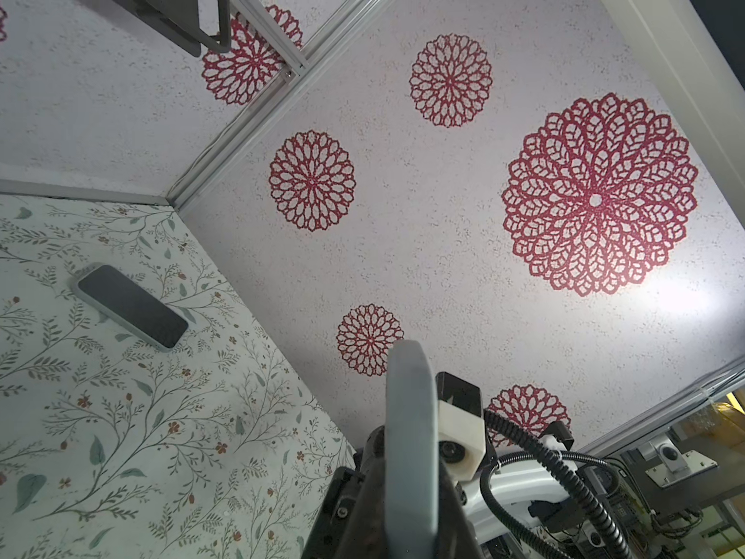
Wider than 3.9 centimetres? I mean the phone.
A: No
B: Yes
B
